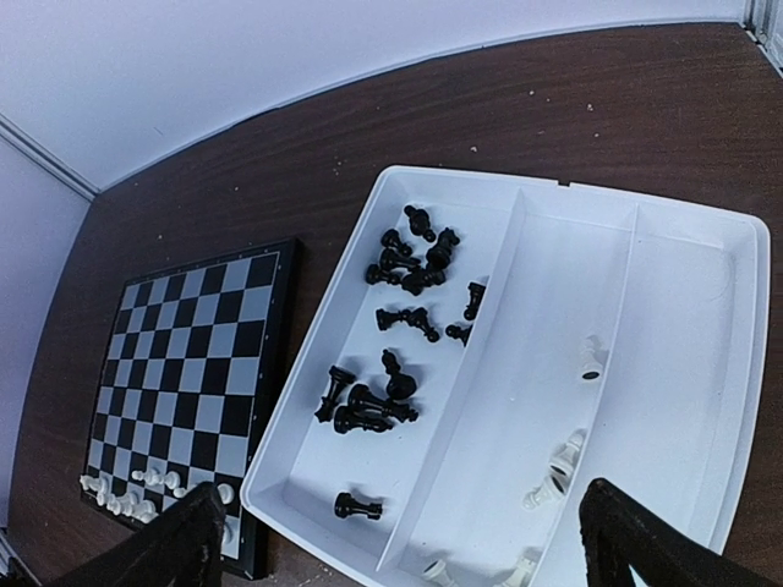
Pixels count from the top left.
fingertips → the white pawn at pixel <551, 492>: 155 mm
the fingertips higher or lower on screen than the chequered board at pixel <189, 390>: lower
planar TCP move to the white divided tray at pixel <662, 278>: right: 169 mm and up: 2 mm
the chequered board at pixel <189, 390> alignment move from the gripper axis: left: 188 mm and down: 126 mm
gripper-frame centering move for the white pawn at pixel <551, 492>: right: 85 mm and down: 101 mm
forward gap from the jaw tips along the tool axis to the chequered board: 202 mm
